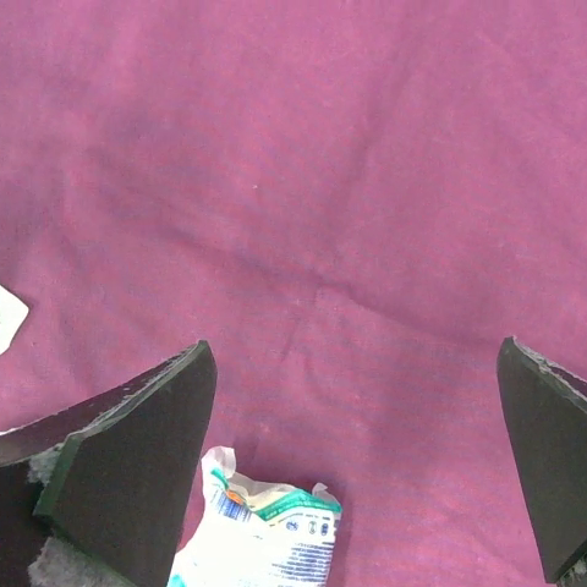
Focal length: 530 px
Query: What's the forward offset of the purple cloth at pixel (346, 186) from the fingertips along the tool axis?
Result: 133mm
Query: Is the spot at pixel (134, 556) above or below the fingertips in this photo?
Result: below
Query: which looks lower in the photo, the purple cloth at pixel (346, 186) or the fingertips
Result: the fingertips
